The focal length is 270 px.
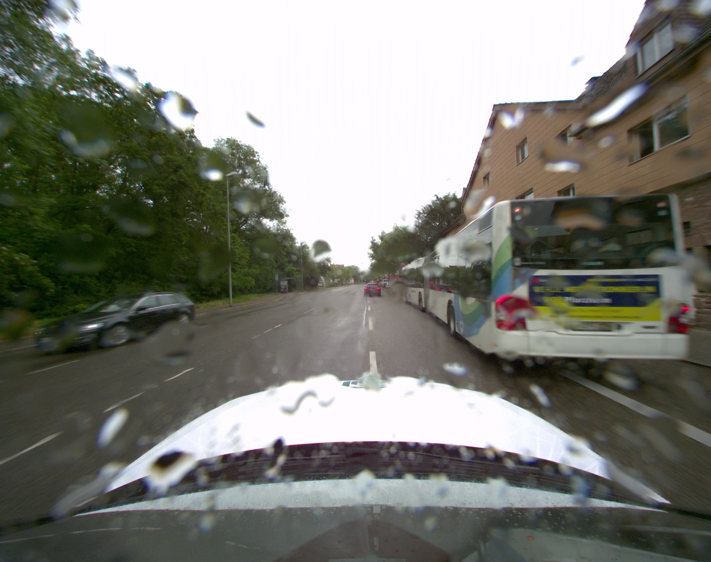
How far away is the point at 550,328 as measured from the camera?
12.7 ft

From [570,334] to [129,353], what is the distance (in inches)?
335

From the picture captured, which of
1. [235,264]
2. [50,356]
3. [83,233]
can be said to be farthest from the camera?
[235,264]

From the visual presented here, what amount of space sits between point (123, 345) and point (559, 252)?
941cm

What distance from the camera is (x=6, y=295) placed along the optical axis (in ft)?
33.6

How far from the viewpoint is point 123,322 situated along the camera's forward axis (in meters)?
7.76

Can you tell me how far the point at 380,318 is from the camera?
10.7m

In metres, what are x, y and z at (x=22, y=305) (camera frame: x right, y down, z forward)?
(-16.97, 1.27, 13.36)

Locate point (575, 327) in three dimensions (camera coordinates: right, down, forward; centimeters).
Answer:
(308, 68, 380)

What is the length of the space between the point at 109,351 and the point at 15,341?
4.40m

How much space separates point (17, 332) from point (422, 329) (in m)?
13.4

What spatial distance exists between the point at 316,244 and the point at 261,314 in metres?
59.0

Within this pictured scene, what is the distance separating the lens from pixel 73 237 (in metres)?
12.3

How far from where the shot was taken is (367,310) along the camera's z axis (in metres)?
13.8

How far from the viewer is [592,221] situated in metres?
3.85

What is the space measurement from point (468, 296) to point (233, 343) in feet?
17.8

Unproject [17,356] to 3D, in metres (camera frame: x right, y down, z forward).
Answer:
(-8.06, 1.77, 6.24)

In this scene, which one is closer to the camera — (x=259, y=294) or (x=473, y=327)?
(x=473, y=327)

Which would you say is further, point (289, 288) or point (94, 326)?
point (289, 288)

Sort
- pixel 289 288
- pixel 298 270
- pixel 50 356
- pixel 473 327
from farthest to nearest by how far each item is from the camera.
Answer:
1. pixel 298 270
2. pixel 289 288
3. pixel 50 356
4. pixel 473 327

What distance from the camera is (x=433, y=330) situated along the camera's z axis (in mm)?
7953

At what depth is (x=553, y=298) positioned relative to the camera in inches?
151
